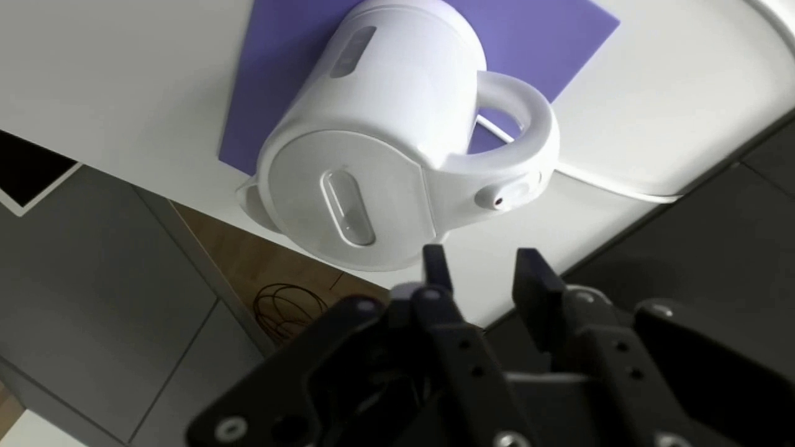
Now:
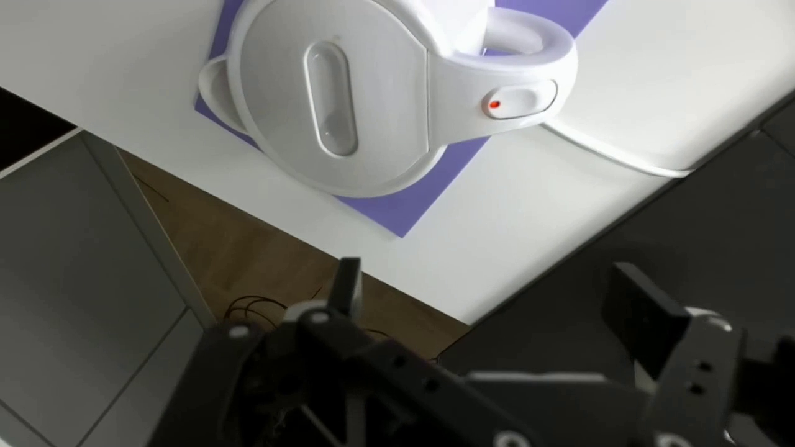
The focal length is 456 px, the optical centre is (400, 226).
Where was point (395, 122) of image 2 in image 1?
[402, 219]
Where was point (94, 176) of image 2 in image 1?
[119, 186]
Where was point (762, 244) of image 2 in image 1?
[749, 257]
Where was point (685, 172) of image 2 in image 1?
[674, 198]
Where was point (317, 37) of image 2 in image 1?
[328, 167]
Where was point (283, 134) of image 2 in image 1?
[308, 229]
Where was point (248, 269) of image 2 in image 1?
[272, 260]
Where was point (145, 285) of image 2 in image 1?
[177, 282]
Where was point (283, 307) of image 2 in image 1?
[309, 292]
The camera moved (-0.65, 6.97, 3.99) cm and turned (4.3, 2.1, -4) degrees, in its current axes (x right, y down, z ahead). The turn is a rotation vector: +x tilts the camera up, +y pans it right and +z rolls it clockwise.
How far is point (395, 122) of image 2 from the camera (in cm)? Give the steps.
In image 1: (402, 219)
Lens distortion: small
Without the rotation = (402, 219) rotated by (-4.3, -2.1, 4) degrees = (385, 253)
Parallax in y = 253 - 122 = 131 px
Pixels from centre = 253 - 226 = 27 px
Depth = (focal length × move down - pixels from centre × move ahead) / parallax = (456 × 6.97 - 27 × 3.99) / 131 = (3178.32 - 107.73) / 131 = 3070.59 / 131 = 23.4 cm
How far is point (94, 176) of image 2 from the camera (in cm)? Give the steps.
In image 1: (119, 186)
Lens distortion: small
Without the rotation = (119, 186) rotated by (-4.3, -2.1, 4) degrees = (99, 199)
Parallax in y = 199 - 176 = 23 px
Pixels from centre = 199 - 226 = -27 px
Depth = (focal length × move down - pixels from centre × move ahead) / parallax = (456 × 6.97 - (-27) × 3.99) / 23 = (3178.32 - (-107.73)) / 23 = 3286.05 / 23 = 142.9 cm
